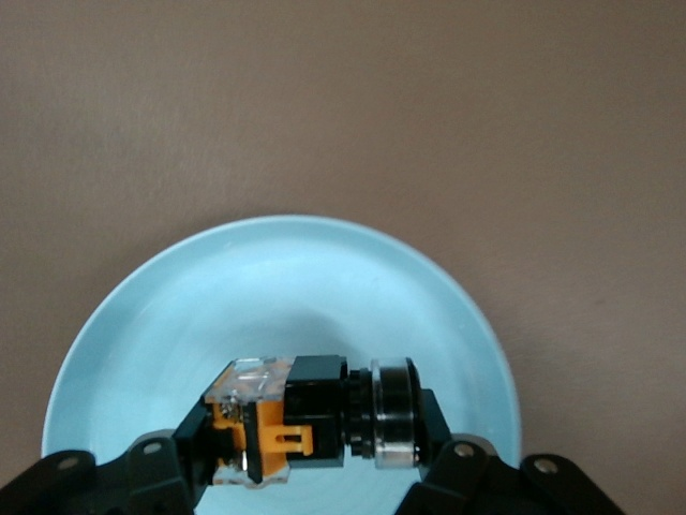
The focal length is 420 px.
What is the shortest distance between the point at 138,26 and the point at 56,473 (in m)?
0.167

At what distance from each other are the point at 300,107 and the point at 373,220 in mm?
58

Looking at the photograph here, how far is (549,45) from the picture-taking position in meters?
0.190

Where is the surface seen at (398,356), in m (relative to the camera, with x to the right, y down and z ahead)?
(0.022, 0.041, 0.179)

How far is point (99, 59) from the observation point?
17.0 cm

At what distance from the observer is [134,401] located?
0.558ft

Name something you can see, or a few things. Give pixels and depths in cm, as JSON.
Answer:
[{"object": "orange switch", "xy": [312, 418], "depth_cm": 12.2}]

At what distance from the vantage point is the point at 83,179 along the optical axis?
0.171 m

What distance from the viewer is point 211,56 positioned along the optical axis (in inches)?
6.89

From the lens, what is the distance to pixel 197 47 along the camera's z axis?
0.572 feet

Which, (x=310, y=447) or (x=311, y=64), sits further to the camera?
(x=311, y=64)

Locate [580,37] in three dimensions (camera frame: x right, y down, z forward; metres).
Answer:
(0.109, -0.105, 0.191)

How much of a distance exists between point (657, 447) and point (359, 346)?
0.517 ft

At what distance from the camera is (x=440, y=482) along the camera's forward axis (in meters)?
0.093

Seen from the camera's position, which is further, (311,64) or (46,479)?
(311,64)

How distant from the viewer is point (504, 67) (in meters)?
0.188

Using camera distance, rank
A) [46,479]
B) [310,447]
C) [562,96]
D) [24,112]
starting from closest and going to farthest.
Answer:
[46,479] → [310,447] → [24,112] → [562,96]

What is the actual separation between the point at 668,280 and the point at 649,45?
4.41 inches
